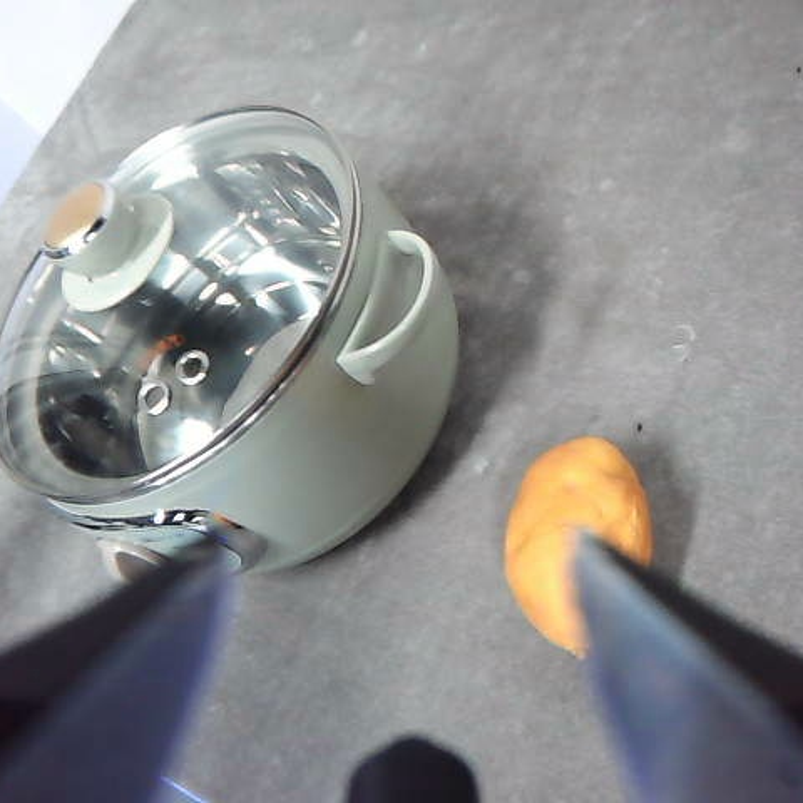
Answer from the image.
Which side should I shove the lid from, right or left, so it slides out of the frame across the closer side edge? Right.
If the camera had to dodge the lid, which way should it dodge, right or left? Right.
